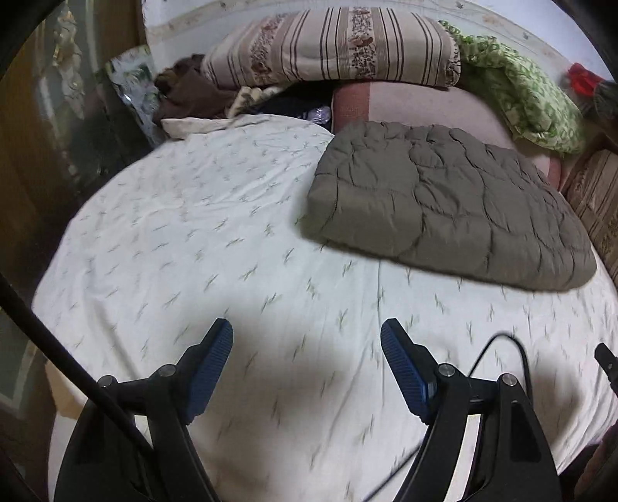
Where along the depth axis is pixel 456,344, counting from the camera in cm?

20.1 centimeters, roughly.

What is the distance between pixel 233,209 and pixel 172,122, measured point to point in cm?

Looks like 44.2 centimeters.

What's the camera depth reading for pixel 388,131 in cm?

Its depth is about 34.5 centimeters.

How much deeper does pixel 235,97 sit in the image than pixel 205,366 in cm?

It's 46.1 centimeters farther away.

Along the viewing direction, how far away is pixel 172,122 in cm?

Pixel 172,122 sits about 51.1 centimeters away.

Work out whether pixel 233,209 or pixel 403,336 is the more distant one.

Pixel 233,209, by depth.

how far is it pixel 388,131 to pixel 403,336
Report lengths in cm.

36.7 centimeters or so.

